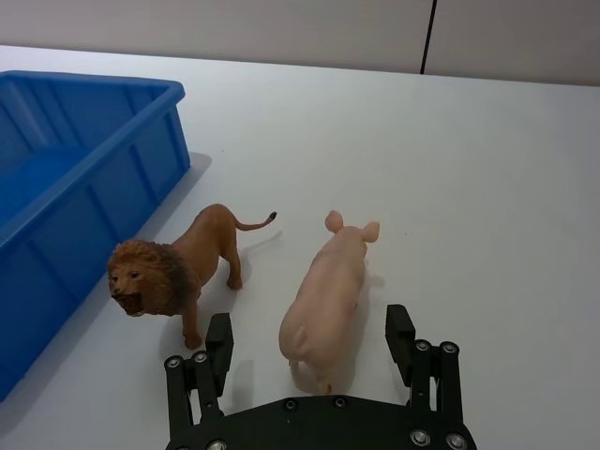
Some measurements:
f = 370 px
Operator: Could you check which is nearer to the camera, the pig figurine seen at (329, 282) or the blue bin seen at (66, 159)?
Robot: The closer one is the pig figurine.
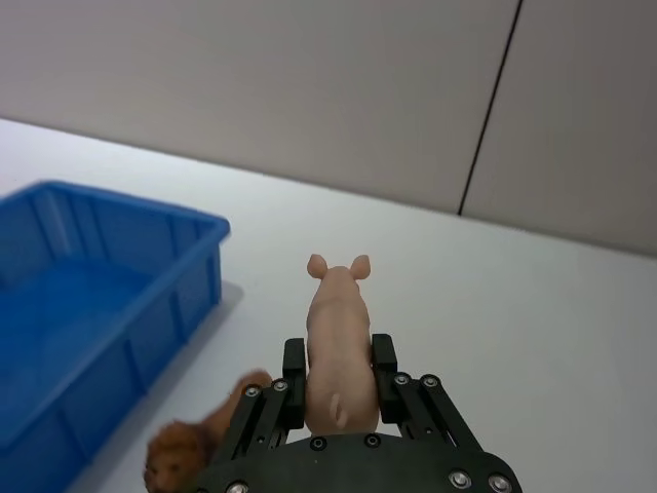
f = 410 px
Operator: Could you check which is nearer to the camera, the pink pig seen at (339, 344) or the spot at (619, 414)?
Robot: The closer one is the pink pig seen at (339, 344).
